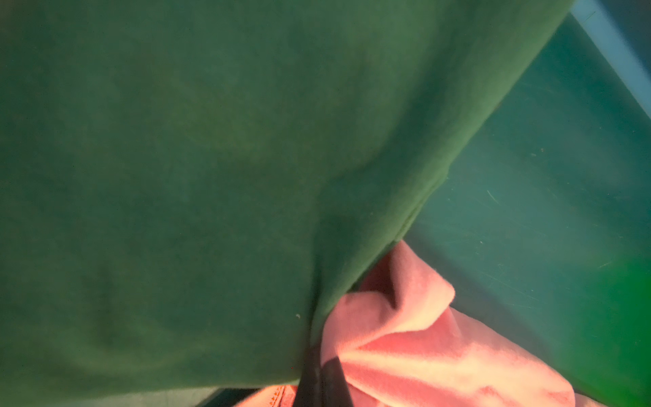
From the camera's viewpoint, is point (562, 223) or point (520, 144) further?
point (562, 223)

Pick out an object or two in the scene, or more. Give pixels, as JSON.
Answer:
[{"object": "dark green cloth t-shirt", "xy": [211, 177]}]

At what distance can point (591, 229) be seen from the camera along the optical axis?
8.51 inches

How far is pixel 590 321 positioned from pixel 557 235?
0.12 m

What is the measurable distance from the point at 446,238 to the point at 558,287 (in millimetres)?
148

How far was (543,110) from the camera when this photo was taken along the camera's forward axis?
0.582 ft

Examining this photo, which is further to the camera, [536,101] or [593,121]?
[593,121]

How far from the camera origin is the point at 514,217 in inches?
7.26

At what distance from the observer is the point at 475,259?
0.586ft

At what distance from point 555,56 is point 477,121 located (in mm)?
187

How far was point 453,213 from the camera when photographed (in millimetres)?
166

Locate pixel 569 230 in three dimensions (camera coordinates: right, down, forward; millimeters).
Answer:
(224, 16, 206)

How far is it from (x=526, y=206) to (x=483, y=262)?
0.06 metres

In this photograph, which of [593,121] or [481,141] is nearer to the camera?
[481,141]

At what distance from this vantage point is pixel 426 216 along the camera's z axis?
160 mm

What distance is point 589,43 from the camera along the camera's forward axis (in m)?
0.18

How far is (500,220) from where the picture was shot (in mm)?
180

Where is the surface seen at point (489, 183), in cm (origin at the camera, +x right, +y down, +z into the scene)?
(12.6, -2.0, 17.2)
